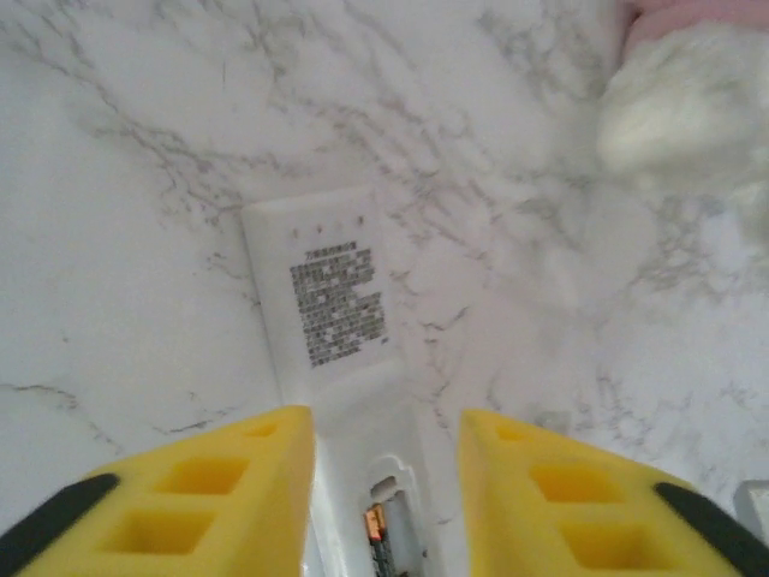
how far is the remote control seen at (331,301) in front of gripper along the direction its pointing
Reply in plain English. Looks like 68 mm.
Needed: the hand-frame displacement taking the fingertips to the seated battery seen at (376,527). Reply in plain English. Looks like 4 mm left, 90 mm down and 38 mm forward.
Which way is the remote control seen at (331,301), left or right of the gripper jaws? Reply in plain English. Hmm, left.
